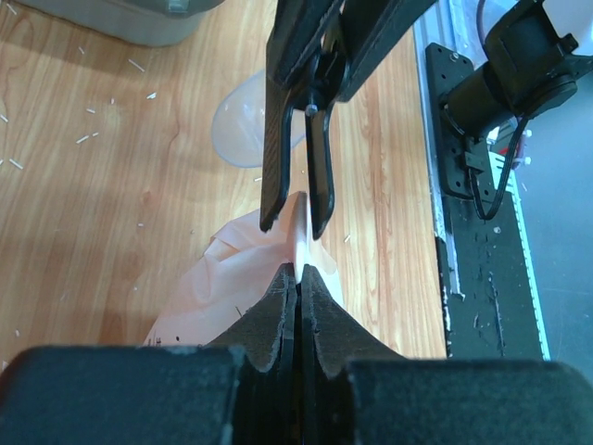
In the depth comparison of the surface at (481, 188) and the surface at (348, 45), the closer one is the surface at (348, 45).
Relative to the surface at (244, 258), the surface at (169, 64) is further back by 17.0 cm.
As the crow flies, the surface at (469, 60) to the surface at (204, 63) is 34.4 cm.
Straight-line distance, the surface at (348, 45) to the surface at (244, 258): 8.2 cm.
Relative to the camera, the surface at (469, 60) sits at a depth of 49.9 cm.
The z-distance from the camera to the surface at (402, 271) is 35.2 cm.
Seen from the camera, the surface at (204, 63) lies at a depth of 33.8 cm.
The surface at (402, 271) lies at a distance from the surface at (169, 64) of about 26.1 cm.
